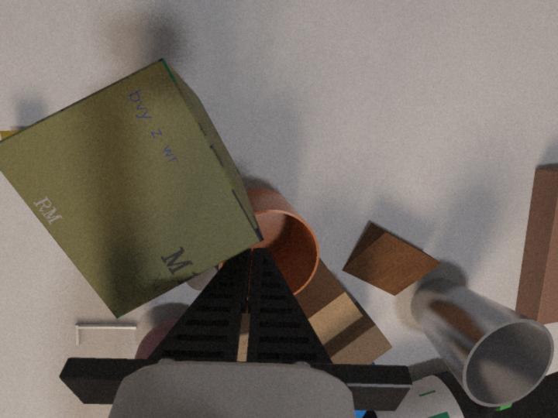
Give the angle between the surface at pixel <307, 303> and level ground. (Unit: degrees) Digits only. 90
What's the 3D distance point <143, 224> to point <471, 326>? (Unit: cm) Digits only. 27
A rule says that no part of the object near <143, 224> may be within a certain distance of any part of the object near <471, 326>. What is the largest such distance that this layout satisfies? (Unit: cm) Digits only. 22
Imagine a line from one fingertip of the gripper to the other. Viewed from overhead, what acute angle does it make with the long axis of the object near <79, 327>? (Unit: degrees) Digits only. 5
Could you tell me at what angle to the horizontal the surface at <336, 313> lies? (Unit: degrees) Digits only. 0
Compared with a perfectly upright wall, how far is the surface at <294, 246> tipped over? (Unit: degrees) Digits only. 1
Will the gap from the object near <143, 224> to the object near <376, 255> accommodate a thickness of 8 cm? Yep.
